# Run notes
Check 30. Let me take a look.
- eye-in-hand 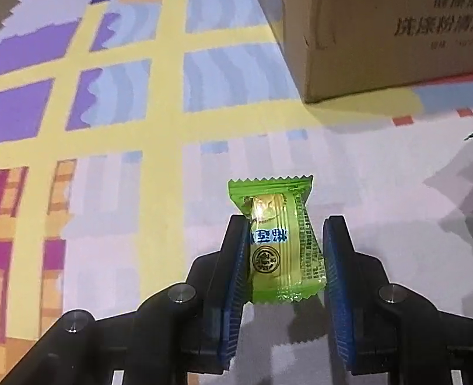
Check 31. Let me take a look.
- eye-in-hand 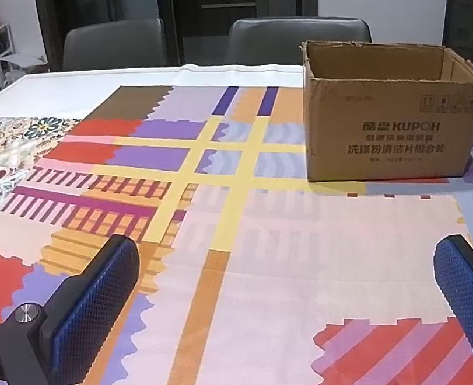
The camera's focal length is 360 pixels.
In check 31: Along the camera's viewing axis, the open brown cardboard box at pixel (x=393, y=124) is 15.9 in out.
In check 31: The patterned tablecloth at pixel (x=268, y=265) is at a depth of 15.1 in.
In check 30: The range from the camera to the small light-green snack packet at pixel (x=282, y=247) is 4.5 in.
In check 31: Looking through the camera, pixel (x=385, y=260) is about 14.3 in away.
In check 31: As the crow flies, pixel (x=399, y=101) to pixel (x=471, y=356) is 11.7 in.
